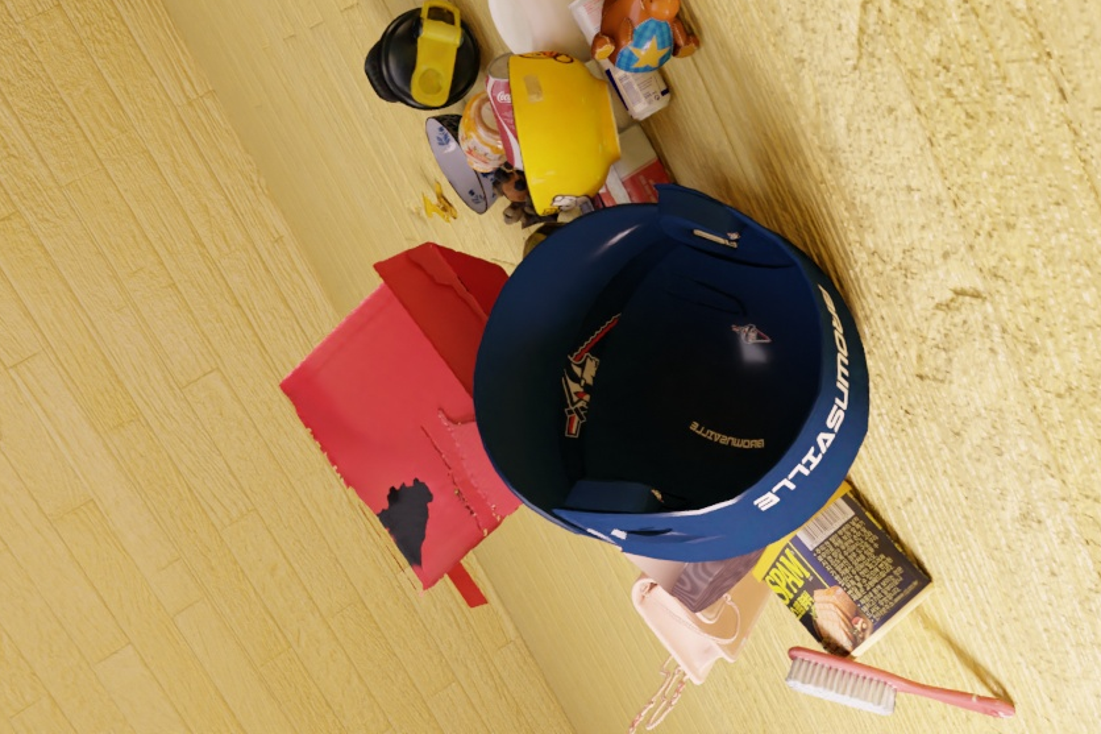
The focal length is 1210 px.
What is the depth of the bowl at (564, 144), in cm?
86.5
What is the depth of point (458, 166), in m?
1.228
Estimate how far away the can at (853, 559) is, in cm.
95.5
